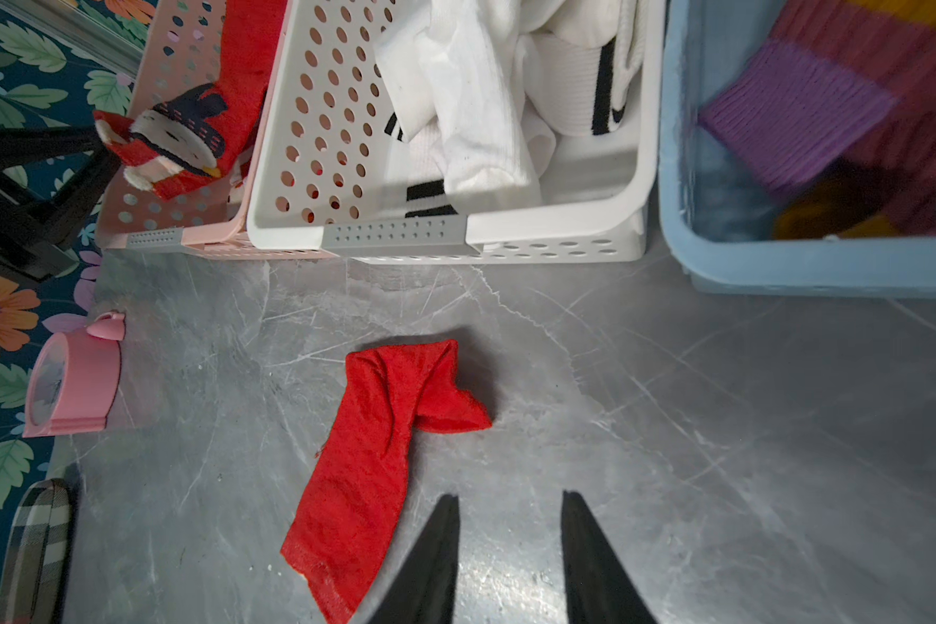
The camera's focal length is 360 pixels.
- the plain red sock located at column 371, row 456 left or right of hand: Left.
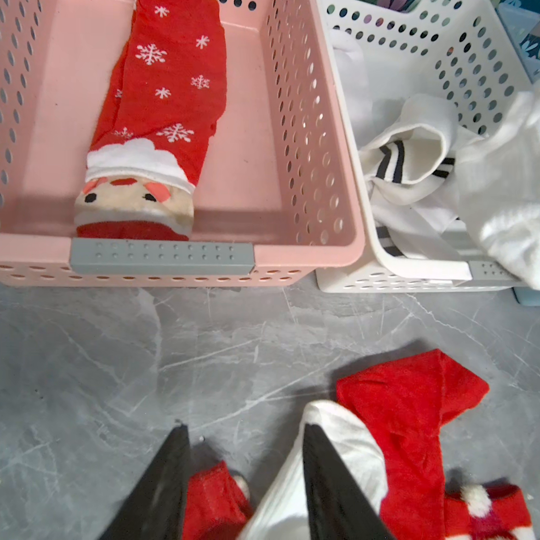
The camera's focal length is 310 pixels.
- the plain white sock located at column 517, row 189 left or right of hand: Right.
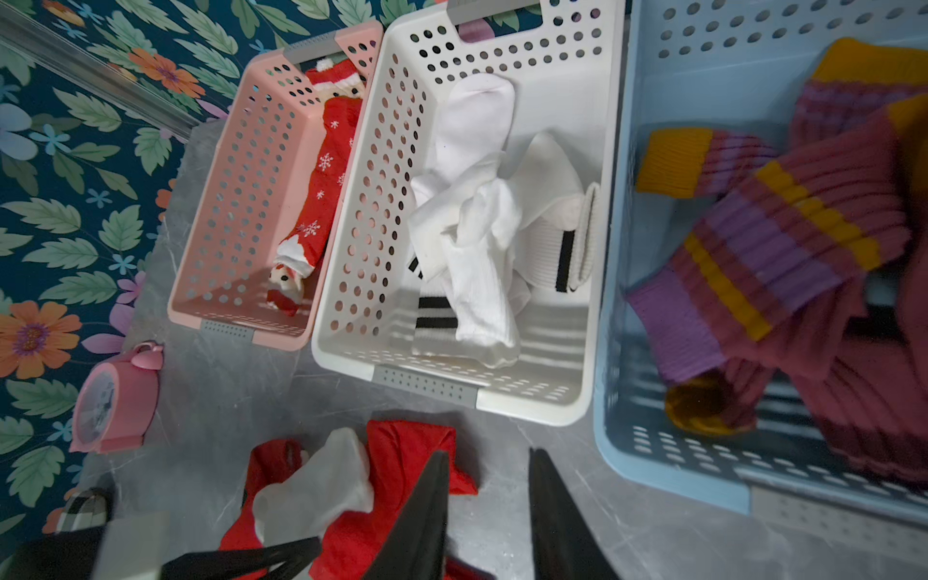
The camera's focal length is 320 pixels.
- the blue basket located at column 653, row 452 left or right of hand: Right.
